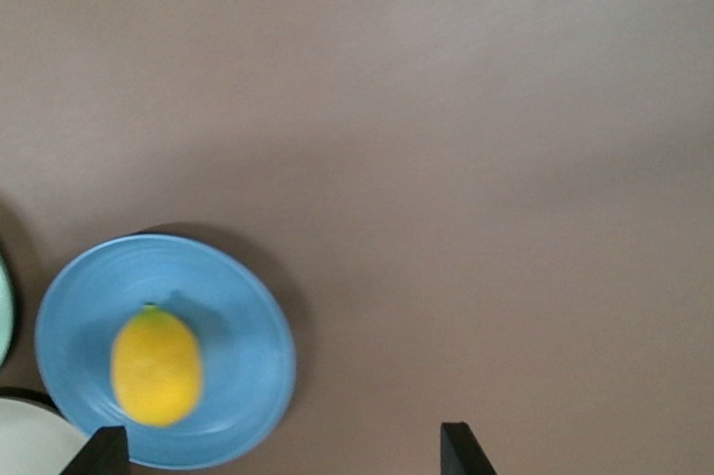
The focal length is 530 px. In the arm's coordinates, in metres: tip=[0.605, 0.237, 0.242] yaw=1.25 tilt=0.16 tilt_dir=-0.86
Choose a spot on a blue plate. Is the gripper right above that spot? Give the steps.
Blue plate: at (198, 284)
Spot straight below the gripper: (330, 237)
Error right in the image ≈ -0.100 m
Error up in the image ≈ -0.034 m
Image right, in the arm's axes = (cos(yaw), sin(yaw)) = (cos(1.25), sin(1.25)) = (0.315, 0.949)
Image up, in the arm's axes = (-sin(yaw), cos(yaw)) = (-0.949, 0.315)
Move = error right × image right + error up × image up = -0.100 × (0.315, 0.949) + (-0.034) × (-0.949, 0.315) = (0.001, -0.106) m
Goal = tip + move = (0.605, 0.237) + (0.001, -0.106) = (0.606, 0.131) m
Length of the move = √(0.001² + (-0.106)²) = 0.106 m
Lined up (within 0.02 m)? 0.106 ≥ 0.02, so no
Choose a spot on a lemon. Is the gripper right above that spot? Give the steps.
Lemon: at (155, 356)
Spot straight below the gripper: (330, 237)
Error right in the image ≈ -0.117 m
Error up in the image ≈ -0.069 m
Image right, in the arm's axes = (cos(yaw), sin(yaw)) = (cos(1.25), sin(1.25)) = (0.315, 0.949)
Image up, in the arm's axes = (-sin(yaw), cos(yaw)) = (-0.949, 0.315)
Move = error right × image right + error up × image up = -0.117 × (0.315, 0.949) + (-0.069) × (-0.949, 0.315) = (0.029, -0.133) m
Goal = tip + move = (0.605, 0.237) + (0.029, -0.133) = (0.634, 0.104) m
Length of the move = √(0.029² + (-0.133)²) = 0.136 m
Lined up (within 0.02 m)? 0.136 ≥ 0.02, so no
